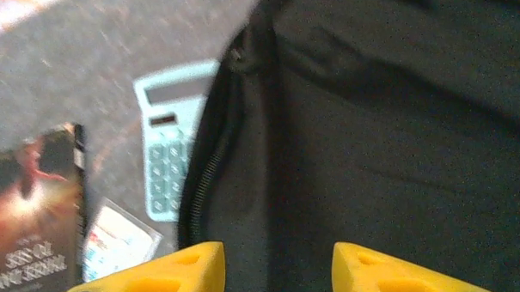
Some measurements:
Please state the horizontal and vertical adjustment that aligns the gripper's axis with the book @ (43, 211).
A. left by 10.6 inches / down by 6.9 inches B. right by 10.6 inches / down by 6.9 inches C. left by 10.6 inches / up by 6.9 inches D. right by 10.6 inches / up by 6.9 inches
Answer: A.
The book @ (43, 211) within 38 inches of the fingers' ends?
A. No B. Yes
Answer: B.
